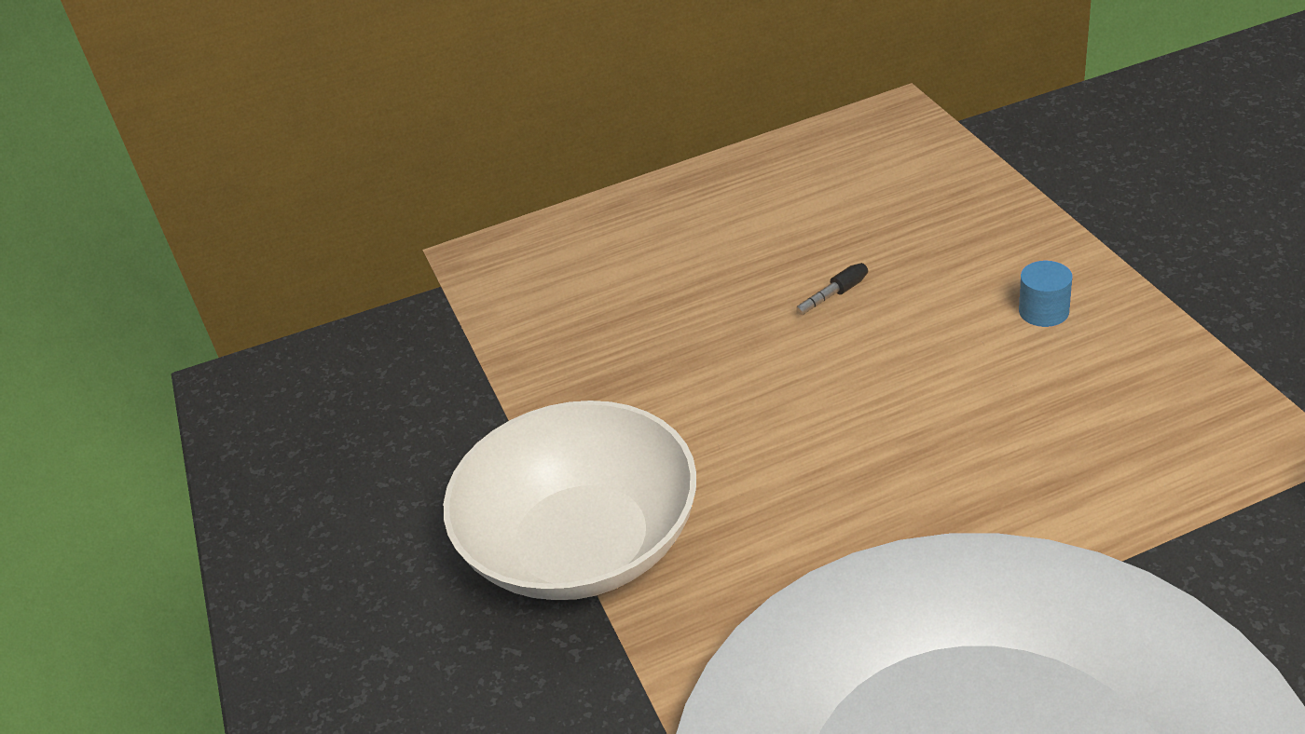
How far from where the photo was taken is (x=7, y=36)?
2772mm

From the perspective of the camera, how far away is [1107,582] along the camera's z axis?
0.619 m

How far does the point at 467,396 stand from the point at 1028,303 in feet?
1.027

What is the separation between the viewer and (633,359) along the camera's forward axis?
0.795m

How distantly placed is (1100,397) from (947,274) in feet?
0.421

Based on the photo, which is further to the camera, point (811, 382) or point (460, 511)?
point (811, 382)

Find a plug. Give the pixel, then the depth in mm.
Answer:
(835,286), 807 mm

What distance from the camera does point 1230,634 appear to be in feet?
1.933

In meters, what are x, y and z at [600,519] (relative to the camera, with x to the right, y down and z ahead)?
(-0.026, 0.076, 0.701)

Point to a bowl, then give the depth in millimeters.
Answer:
(570, 499), 714 millimeters

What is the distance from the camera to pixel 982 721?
0.587 meters

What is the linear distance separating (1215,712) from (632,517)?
27.8 cm

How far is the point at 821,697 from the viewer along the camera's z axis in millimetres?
604

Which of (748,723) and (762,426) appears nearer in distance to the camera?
(748,723)

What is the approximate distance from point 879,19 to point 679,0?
193 millimetres

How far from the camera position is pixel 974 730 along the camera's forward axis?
58.5 centimetres

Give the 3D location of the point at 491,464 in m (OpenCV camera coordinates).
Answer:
(-0.081, 0.049, 0.710)

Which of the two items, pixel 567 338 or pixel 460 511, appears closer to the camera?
pixel 460 511

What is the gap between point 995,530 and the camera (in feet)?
2.192
